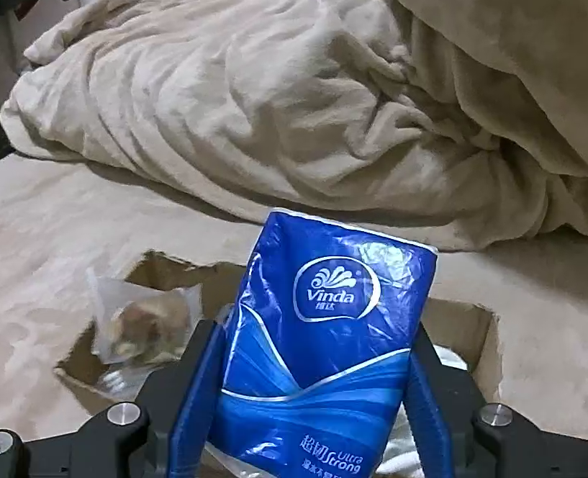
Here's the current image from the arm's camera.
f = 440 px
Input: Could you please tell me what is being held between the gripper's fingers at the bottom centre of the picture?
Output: A pack of Vinda tissues
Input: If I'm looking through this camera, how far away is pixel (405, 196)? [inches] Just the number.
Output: 16
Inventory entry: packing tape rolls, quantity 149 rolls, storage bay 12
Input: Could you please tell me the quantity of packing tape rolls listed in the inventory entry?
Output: The entry lists a quantity of 149 rolls.
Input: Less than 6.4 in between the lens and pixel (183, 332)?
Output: No
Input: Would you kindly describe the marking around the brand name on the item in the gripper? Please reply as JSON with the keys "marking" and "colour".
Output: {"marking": "oval outline", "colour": "white"}
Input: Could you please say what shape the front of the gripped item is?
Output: The front of the gripped item is roughly rectangular.
